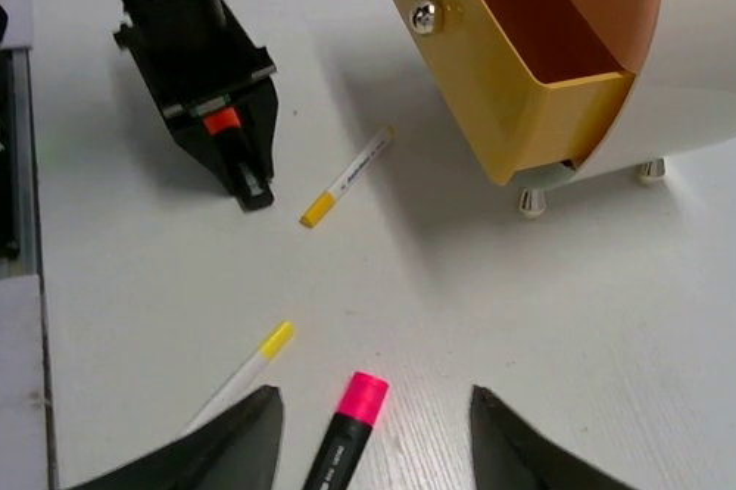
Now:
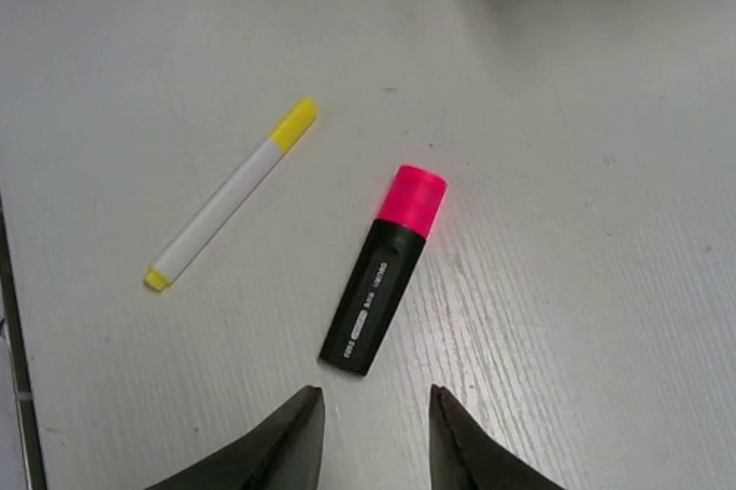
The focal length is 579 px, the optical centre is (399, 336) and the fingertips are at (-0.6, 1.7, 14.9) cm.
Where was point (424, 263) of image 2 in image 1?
[372, 444]
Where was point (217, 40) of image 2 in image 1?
[223, 277]
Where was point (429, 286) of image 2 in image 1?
[375, 462]
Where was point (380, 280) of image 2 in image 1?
[338, 459]
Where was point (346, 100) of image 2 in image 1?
[316, 321]
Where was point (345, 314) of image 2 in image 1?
[311, 485]
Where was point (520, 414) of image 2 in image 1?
out of view
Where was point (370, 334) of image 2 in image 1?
out of view
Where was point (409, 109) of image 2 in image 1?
[362, 327]
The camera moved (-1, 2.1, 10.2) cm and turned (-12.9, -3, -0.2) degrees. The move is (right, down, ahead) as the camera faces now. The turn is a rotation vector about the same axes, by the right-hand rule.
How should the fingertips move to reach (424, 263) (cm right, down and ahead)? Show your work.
In image 1: (372, 444)
Lens distortion: small
Without the rotation = (372, 444) rotated by (12.9, 3, 0.2) degrees = (403, 312)
Shift in y = 312 - 263 = 49 px
Pixels from centre = 312 - 336 = -24 px
Depth = (focal length * move down - pixels from centre * move ahead) / shift = (579 * 2.1 - (-24) * 10.2) / 49 = (1215.9 - (-244.8)) / 49 = 1460.7 / 49 = 29.8 cm
Right of the camera = (x - centre x) * depth / focal length = (424 - 399) * 29.8 / 579 = 1.3 cm
Down from the camera = (y - centre y) * depth / focal length = (263 - 336) * 29.8 / 579 = -3.8 cm
From the fingertips = (right, down, depth) - fingertips = (1.3, -3.8, 29.8) - (-0.6, 1.7, 14.9) = (1.9, -5.5, 14.9) cm
Would the fingertips close on that exact spot? no
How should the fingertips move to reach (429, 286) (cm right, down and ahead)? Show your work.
In image 1: (375, 462)
Lens distortion: small
Without the rotation = (375, 462) rotated by (12.9, 3, 0.2) degrees = (405, 330)
Shift in y = 330 - 286 = 44 px
Pixels from centre = 330 - 336 = -6 px
Depth = (focal length * move down - pixels from centre * move ahead) / shift = (579 * 2.1 - (-6) * 10.2) / 44 = (1215.9 - (-61.2)) / 44 = 1277.1 / 44 = 29.0 cm
Right of the camera = (x - centre x) * depth / focal length = (429 - 399) * 29.0 / 579 = 1.5 cm
Down from the camera = (y - centre y) * depth / focal length = (286 - 336) * 29.0 / 579 = -2.5 cm
From the fingertips = (right, down, depth) - fingertips = (1.5, -2.5, 29.0) - (-0.6, 1.7, 14.9) = (2.1, -4.2, 14.1) cm
Would the fingertips close on that exact spot? no
